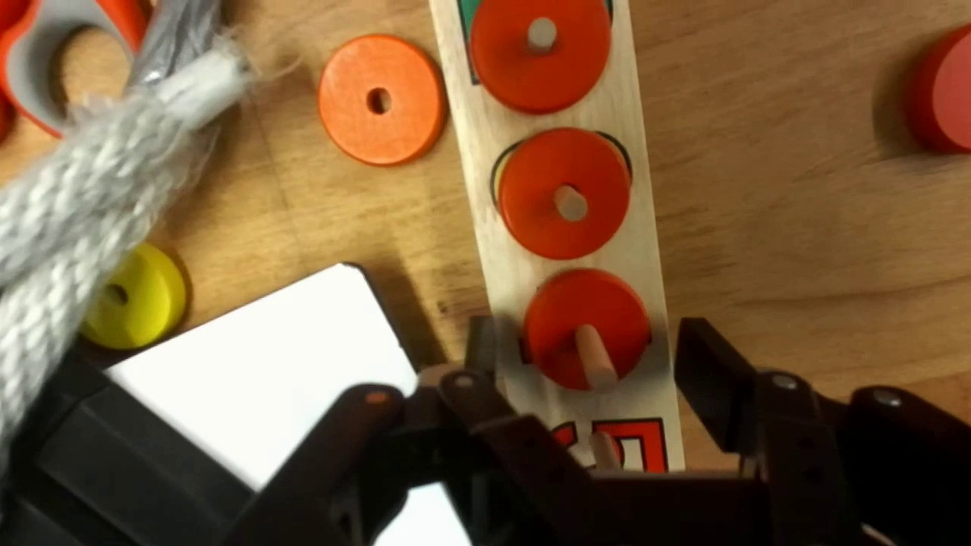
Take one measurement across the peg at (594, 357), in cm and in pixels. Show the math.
Actual size ≈ 1.7 cm
Edge pixels: (582, 325), (605, 385)
Apparent size = √((605 − 582)² + (385 − 325)²) = 64 px
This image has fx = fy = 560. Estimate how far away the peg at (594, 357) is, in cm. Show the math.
Depth = focal length × actual size ÷ apparent size = 560 × 1.7 ÷ 64 = 14.9 cm
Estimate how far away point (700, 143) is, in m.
0.171
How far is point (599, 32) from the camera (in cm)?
13.4
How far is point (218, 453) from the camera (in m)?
0.172
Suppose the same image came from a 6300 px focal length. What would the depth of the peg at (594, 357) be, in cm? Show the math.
Depth = focal length × actual size ÷ apparent size = 6300 × 1.7 ÷ 64 = 167.3 cm
